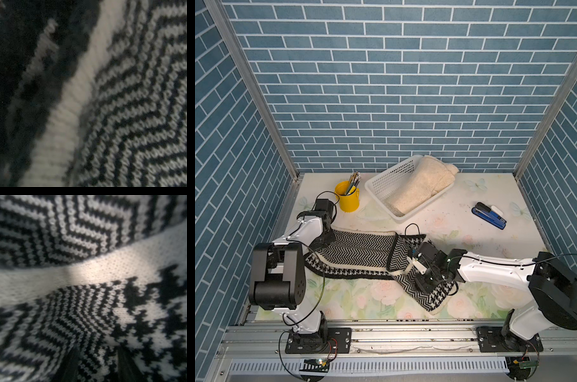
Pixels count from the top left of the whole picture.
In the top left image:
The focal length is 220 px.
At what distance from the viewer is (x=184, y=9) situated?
0.391 ft

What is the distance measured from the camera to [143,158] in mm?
127

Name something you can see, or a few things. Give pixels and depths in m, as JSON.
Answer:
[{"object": "scarf", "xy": [180, 132], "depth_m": 0.129}]

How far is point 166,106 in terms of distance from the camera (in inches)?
5.03

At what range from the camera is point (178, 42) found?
122 mm

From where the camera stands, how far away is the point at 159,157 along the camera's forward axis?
0.127 metres

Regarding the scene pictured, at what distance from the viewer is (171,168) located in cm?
12.8

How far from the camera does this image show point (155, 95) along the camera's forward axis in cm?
12.7

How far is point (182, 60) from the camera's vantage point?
0.407ft

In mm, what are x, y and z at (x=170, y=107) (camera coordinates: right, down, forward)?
(39, 6, 128)
